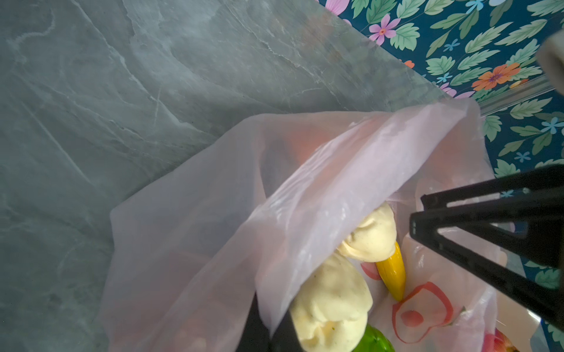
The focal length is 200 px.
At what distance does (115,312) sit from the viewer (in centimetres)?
12.8

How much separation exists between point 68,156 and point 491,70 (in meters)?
0.827

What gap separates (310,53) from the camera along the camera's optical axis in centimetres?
29.2

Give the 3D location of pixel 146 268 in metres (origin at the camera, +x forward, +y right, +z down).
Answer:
(0.140, -0.089, 0.060)

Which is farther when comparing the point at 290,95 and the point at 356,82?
the point at 356,82

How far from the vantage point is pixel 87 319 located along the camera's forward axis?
0.398 feet

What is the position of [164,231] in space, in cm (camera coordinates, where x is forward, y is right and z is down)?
(15.1, -8.2, 3.8)

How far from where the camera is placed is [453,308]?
0.597 ft

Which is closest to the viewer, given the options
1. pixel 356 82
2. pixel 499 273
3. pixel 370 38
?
pixel 499 273

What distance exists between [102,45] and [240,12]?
15.9 cm

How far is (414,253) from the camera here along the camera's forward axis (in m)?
0.231

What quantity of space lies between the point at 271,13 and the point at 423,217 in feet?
0.968

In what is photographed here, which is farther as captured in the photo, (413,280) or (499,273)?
(413,280)

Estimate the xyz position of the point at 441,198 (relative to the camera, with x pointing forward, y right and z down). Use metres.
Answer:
(0.163, 0.142, 0.016)

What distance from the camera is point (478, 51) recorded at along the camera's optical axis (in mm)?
454

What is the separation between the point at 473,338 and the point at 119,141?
32.4cm

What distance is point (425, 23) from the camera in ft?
1.312

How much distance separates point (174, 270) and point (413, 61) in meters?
0.629

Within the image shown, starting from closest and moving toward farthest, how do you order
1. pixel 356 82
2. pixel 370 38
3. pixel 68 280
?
pixel 68 280 → pixel 356 82 → pixel 370 38

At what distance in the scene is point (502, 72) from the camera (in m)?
0.505

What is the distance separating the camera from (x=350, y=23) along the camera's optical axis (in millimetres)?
401

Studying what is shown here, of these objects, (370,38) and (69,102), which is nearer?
(69,102)

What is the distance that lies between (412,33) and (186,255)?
1.866 feet
